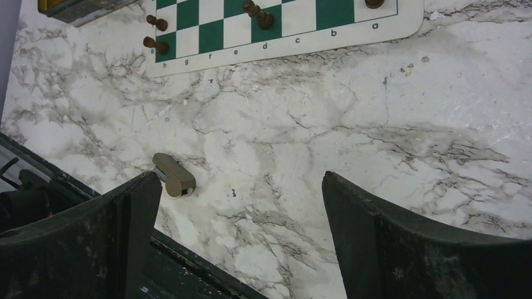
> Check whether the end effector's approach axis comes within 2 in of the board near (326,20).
no
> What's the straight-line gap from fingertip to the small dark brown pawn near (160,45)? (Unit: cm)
29.0 cm
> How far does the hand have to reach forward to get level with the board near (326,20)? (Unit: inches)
7.7 in
